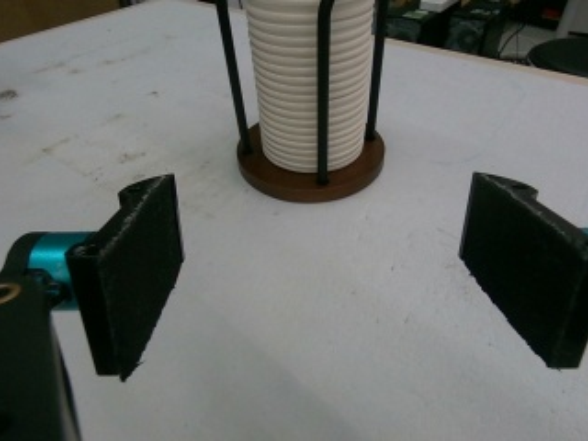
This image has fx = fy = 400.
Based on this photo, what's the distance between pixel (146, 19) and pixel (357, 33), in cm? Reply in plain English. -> Pixel (146, 19) and pixel (357, 33) are 49.7 cm apart.
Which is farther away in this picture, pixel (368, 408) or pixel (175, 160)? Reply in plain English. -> Between pixel (368, 408) and pixel (175, 160), the object deeper in the scene is pixel (175, 160).
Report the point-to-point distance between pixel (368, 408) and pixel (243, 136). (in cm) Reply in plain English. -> Straight-line distance, pixel (368, 408) to pixel (243, 136): 18.8 cm.
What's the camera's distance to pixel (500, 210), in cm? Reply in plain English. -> The z-distance from the camera to pixel (500, 210) is 9.6 cm.
